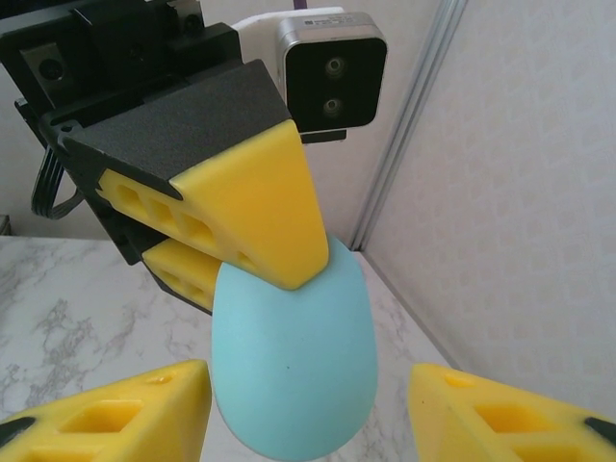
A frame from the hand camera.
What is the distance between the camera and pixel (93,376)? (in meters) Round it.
0.45 m.
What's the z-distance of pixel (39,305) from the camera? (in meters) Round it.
0.52 m.
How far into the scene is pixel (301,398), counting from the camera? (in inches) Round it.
3 in.
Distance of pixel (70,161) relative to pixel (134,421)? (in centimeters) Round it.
8 cm.
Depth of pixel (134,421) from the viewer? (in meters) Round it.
0.06 m.
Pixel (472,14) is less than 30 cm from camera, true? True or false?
False.
